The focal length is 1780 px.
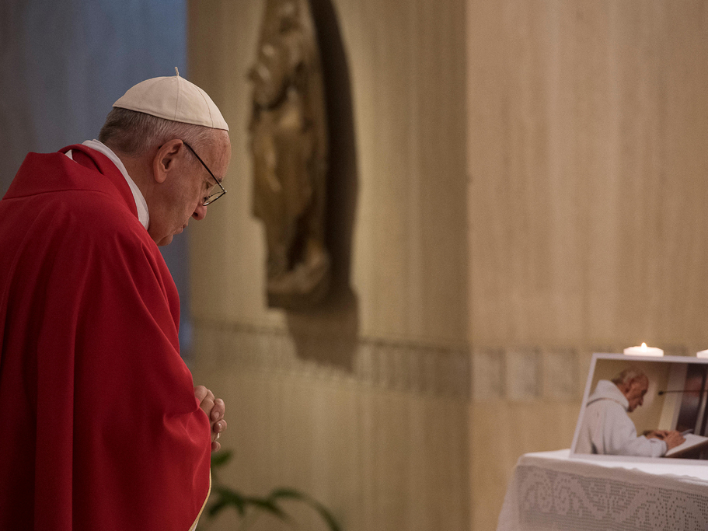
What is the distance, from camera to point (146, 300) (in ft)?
13.4

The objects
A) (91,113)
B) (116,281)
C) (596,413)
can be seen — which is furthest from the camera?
(91,113)

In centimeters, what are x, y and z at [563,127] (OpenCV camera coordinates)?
(99, -65, 843)

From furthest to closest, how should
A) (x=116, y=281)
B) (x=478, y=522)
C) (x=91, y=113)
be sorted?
(x=91, y=113) > (x=478, y=522) > (x=116, y=281)

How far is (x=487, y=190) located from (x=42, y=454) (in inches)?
184

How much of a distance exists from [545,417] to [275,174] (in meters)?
2.60

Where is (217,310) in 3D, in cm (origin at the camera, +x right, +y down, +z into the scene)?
(-94, 31, 1228)

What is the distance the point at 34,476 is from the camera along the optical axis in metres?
4.00

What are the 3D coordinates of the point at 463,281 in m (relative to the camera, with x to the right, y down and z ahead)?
(0.51, 0.08, 8.31)

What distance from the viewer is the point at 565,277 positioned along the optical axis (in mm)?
8416

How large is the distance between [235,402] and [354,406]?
2184 millimetres

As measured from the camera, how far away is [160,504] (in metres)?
4.05

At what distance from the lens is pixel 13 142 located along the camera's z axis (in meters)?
14.1

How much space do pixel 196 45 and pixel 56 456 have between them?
9145 mm

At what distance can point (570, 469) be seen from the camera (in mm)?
5141

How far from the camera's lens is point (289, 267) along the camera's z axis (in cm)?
1023

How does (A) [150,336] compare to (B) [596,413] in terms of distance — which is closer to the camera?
(A) [150,336]

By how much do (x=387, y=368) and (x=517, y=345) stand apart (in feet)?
4.17

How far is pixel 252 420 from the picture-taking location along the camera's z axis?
1161 cm

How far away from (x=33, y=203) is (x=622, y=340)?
191 inches

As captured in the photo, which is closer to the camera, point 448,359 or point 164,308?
point 164,308

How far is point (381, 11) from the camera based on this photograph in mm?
9515
